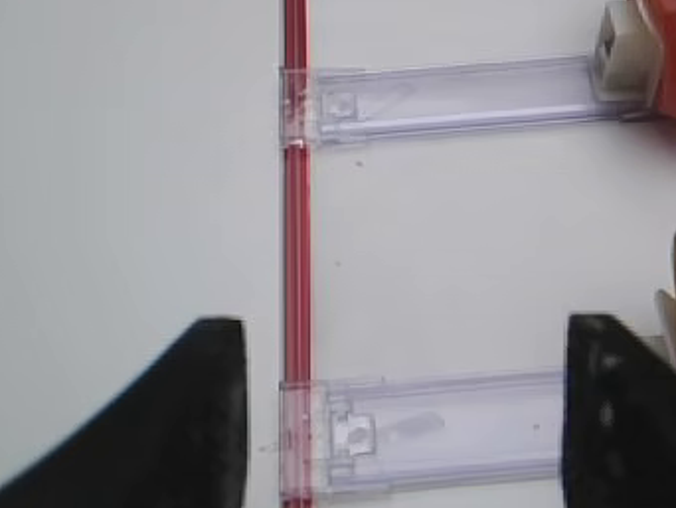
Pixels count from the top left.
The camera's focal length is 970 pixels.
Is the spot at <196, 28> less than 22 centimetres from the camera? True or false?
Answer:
False.
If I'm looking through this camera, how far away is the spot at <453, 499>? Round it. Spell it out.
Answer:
Thirty-three centimetres.
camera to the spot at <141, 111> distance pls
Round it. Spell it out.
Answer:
Forty-two centimetres.
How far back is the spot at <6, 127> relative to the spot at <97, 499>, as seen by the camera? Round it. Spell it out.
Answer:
Thirty-four centimetres.
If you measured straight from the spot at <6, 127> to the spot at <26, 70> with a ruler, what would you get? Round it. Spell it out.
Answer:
Three centimetres.
